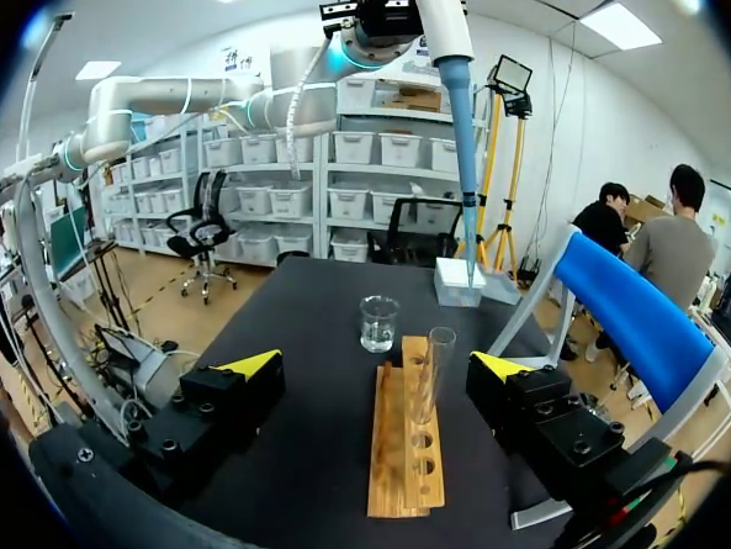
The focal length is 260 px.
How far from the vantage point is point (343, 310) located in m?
0.560

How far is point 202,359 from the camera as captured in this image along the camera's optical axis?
15.15 inches

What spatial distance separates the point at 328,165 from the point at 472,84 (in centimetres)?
148.4

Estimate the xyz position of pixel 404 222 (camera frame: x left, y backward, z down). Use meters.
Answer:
(-0.233, -1.513, -0.307)

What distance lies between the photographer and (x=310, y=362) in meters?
0.419

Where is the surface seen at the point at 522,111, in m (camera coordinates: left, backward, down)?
(-1.138, -1.374, -1.189)

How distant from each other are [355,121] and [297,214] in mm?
928

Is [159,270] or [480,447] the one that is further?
[159,270]

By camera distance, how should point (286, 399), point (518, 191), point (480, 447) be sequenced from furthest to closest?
point (518, 191) > point (286, 399) > point (480, 447)

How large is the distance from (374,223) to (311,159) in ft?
2.265

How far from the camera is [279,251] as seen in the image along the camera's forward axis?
2.168 meters

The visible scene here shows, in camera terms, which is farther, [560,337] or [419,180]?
[419,180]

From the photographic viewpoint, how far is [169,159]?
1.835 m

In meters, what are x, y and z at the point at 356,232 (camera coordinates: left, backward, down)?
(0.074, -2.191, -0.355)

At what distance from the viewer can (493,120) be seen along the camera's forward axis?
1.352m

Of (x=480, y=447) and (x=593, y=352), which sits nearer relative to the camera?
(x=480, y=447)

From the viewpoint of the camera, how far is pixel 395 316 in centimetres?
42.9

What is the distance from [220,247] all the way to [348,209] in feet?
4.320

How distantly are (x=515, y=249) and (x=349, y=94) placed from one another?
208.3 centimetres

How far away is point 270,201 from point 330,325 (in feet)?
5.670

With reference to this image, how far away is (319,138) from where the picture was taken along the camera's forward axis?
1.659 meters

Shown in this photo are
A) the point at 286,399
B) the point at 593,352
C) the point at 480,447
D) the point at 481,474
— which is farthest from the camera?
the point at 593,352

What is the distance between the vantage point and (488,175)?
1.531 metres
